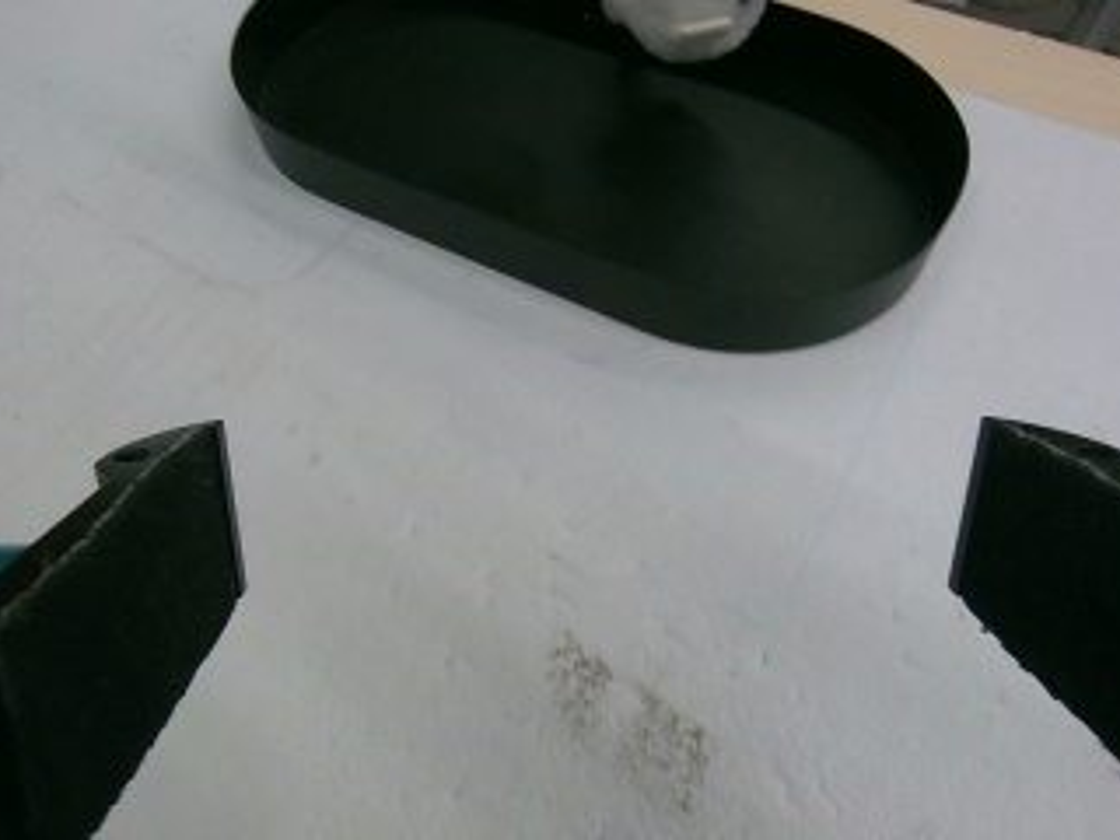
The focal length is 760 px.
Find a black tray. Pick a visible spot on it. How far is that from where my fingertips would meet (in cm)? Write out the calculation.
Where the fingertips would meet: at (573, 463), depth: about 11.2 cm
Black tray: at (719, 197), depth: about 29.5 cm
Forward = object depth - fingertip depth = 29.5 - 11.2 = 18.3 cm
Right of the fingertips: about 7.1 cm
Down from the fingertips: about -9.2 cm
Total distance = sqrt(forward^2 + right^2 + down^2) = sqrt(18.3^2 + 7.1^2 + (-9.2)^2) = 21.7 cm
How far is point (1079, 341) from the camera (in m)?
0.26
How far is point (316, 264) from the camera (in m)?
0.29
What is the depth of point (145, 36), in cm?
37.2
